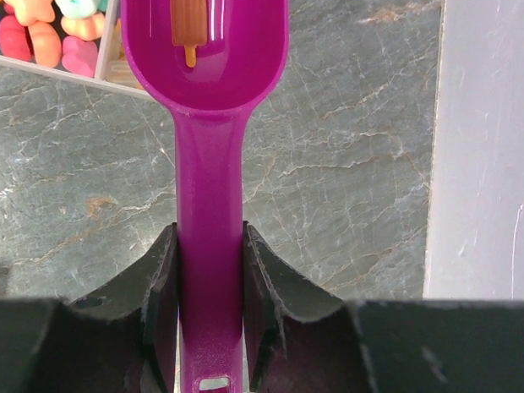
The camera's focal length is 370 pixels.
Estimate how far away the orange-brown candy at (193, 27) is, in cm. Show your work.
Real size ≈ 1.3 cm
Edge pixels: (171, 27), (207, 27)
Apparent size = 207 − 171 = 36 px
Distance from the camera = focal length × real size / apparent size = 370 × 1.3 / 36 = 13.4 cm
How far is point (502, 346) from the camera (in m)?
0.031
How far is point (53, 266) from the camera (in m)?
0.235
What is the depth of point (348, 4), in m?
0.250
